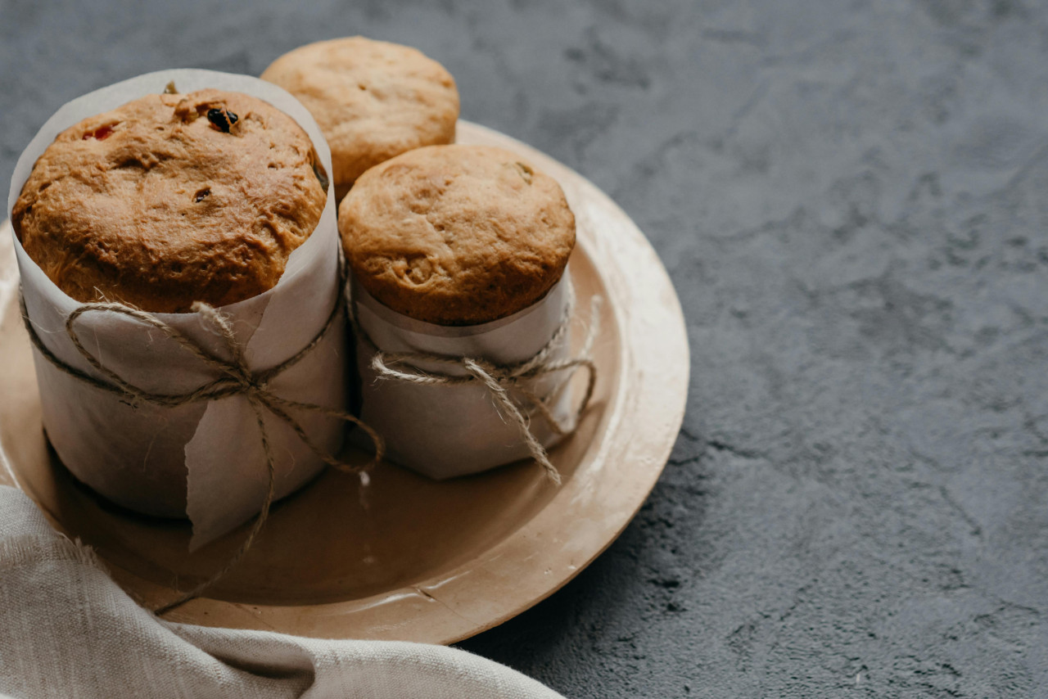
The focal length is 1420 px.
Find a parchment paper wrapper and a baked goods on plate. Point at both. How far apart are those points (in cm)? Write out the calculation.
Parchment paper wrapper: at (150, 359), depth ≈ 41.8 cm
Baked goods on plate: at (464, 308), depth ≈ 44.0 cm
Gap across the image ≈ 9.3 cm
Depth gap = 44.0 − 41.8 = 2.2 cm
Distance = √(gap across the image² + depth gap²) = √(9.3² + 2.2²) = 9.6 cm
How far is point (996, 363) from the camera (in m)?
0.59
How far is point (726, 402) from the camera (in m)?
0.57
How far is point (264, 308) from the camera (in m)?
0.42
